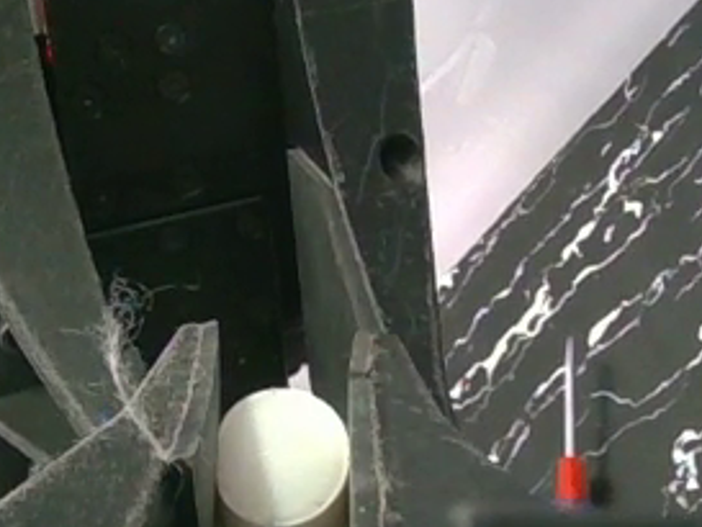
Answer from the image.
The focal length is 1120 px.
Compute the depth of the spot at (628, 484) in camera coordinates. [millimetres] About 549 mm.
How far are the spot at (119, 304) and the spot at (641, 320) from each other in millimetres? About 448 mm.
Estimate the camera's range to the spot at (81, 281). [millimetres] About 169 mm.
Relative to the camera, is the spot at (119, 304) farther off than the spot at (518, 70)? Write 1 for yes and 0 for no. 0
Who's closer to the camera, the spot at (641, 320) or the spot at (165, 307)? The spot at (165, 307).
